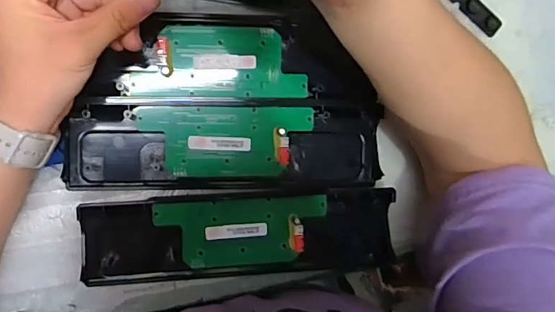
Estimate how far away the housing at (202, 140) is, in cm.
35.5
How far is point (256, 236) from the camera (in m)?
0.348
